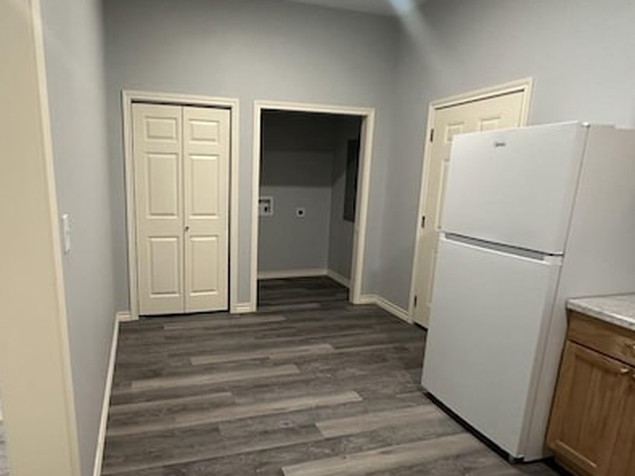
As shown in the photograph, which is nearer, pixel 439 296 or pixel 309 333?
pixel 439 296

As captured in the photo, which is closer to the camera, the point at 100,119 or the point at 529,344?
the point at 529,344

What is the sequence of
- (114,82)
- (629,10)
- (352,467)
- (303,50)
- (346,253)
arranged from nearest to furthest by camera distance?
(352,467) → (629,10) → (114,82) → (303,50) → (346,253)

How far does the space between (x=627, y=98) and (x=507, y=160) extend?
820 millimetres

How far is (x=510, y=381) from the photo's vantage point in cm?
225

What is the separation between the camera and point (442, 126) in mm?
3824

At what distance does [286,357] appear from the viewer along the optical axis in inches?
126

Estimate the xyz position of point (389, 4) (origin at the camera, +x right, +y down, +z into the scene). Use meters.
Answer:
(0.61, -2.15, 4.04)

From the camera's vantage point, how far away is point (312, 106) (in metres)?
4.10

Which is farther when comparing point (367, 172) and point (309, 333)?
point (367, 172)

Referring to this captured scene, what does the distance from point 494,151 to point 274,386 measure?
6.45ft

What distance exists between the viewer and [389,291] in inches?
178

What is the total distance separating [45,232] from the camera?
3.48ft

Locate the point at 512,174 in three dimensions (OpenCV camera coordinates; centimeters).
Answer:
(94, -31, 225)

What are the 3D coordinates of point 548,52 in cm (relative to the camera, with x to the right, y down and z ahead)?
(144, -118, 297)

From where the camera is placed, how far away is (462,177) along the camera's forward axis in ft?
8.45

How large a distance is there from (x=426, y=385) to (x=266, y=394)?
3.55 feet

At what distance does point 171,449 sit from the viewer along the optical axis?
201cm

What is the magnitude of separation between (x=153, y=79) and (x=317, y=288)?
9.97 feet

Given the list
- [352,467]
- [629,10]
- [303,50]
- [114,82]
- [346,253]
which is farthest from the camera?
[346,253]

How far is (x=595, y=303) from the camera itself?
2141 mm

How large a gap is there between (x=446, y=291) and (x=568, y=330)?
2.14 ft

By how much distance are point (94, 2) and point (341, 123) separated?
341 centimetres
